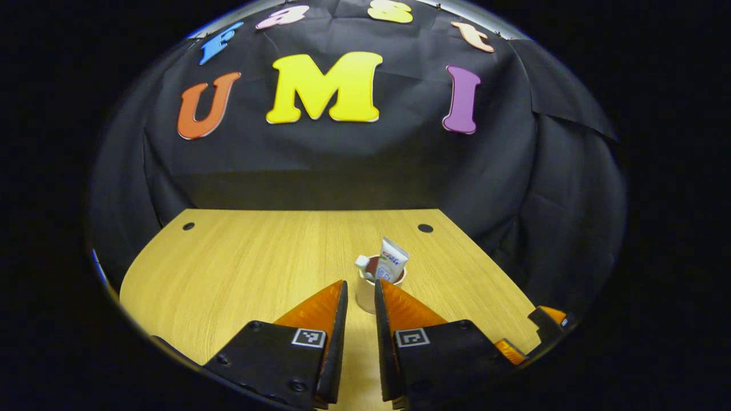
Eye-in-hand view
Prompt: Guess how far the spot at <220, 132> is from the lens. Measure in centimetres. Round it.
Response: about 36 cm

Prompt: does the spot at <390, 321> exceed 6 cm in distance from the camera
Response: yes

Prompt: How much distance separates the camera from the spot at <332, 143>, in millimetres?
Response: about 439 mm

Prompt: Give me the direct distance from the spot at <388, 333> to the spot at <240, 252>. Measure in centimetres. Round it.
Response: about 49 cm

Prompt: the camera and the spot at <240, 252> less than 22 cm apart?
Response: no

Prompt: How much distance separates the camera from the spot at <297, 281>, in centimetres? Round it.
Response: about 38 cm

